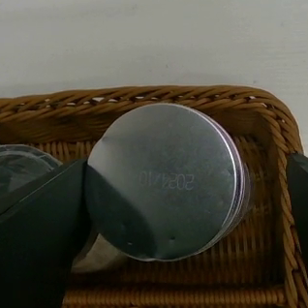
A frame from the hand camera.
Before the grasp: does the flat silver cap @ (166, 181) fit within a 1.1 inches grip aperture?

no

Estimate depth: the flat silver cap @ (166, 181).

around 13.3 centimeters

